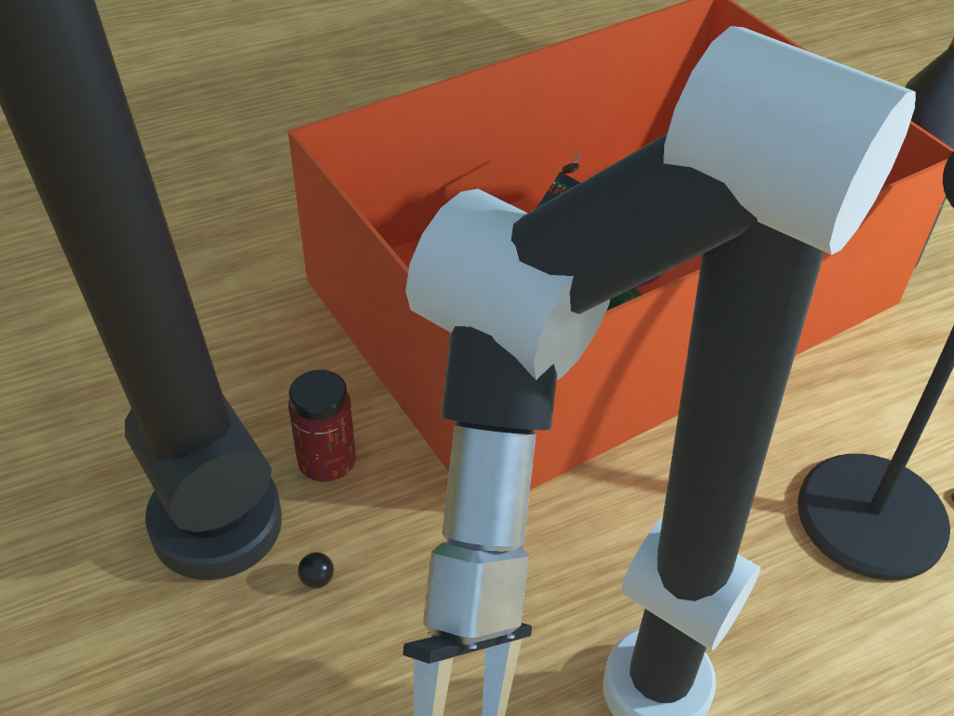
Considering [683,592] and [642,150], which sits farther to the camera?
[683,592]

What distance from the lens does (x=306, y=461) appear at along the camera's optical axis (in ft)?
3.597

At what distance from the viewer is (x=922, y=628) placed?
3.347ft

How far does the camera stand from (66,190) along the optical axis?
2.330ft

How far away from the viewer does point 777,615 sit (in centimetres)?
102.6

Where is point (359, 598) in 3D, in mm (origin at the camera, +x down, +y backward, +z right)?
(227, -1029, -112)

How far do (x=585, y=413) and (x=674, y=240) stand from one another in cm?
60.8

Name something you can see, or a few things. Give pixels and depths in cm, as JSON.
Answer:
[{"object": "jar", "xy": [321, 425], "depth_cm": 104.8}]

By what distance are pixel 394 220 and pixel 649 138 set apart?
0.401 meters

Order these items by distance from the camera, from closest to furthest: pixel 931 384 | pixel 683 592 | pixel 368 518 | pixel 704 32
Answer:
pixel 683 592 → pixel 931 384 → pixel 368 518 → pixel 704 32

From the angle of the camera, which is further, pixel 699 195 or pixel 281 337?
pixel 281 337

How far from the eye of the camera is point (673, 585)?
0.793 meters

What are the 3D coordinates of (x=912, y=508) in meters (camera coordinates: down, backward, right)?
(0.151, -1.091, 0.438)

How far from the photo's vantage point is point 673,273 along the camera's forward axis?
1342 mm

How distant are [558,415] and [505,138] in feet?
1.446

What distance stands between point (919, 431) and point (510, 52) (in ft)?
3.089

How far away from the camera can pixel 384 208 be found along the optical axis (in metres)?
1.309

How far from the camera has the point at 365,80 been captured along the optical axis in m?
1.620
